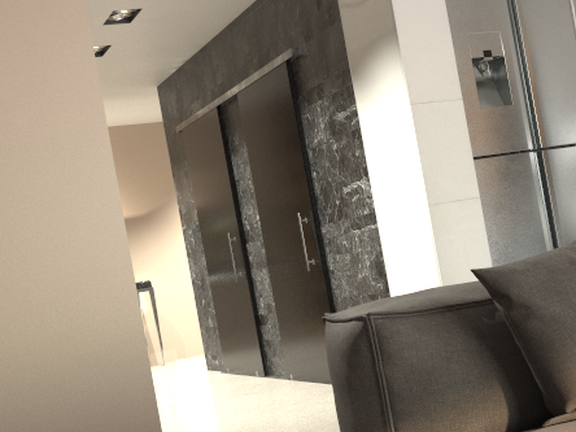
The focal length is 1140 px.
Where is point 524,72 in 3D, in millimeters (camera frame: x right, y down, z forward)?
(1272, -774, 6054)

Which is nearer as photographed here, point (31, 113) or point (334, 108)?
point (31, 113)

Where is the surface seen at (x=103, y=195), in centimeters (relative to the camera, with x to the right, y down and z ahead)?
(-69, -8, 439)

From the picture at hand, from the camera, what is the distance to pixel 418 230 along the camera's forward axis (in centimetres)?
575

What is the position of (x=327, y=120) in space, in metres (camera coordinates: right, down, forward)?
(0.23, -0.55, 6.63)

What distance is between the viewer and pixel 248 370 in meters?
8.72

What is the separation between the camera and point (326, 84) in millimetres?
6567

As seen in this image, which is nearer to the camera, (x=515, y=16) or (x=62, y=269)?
(x=62, y=269)

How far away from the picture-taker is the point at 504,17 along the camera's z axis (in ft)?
19.6

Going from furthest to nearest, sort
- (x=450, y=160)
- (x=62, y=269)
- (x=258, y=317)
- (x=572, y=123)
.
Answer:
(x=258, y=317), (x=572, y=123), (x=450, y=160), (x=62, y=269)

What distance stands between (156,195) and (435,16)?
6778 mm

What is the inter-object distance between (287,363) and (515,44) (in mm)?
2901

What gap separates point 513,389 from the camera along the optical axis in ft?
7.15

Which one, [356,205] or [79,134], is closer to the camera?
[79,134]

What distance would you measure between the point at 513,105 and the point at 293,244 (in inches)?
77.7

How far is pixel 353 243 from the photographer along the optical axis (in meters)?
6.55

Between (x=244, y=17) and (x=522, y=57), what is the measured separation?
2.30 meters

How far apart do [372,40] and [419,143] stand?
25.6 inches

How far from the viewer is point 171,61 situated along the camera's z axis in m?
9.06

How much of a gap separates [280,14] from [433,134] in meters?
1.79

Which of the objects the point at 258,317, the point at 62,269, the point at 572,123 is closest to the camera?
the point at 62,269

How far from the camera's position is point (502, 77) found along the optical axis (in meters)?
5.99

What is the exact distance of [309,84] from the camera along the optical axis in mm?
6810
